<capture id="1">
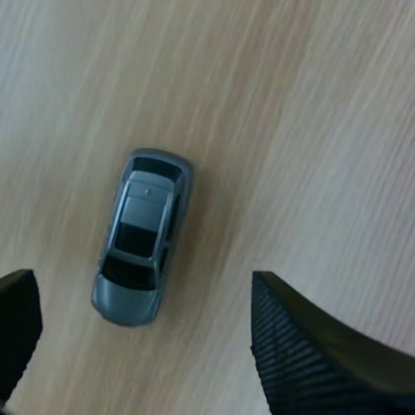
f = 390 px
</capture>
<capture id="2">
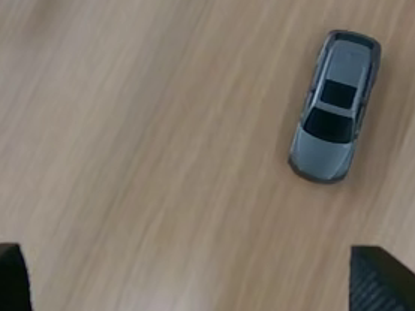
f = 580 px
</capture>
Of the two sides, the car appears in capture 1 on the left.
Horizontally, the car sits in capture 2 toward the right.
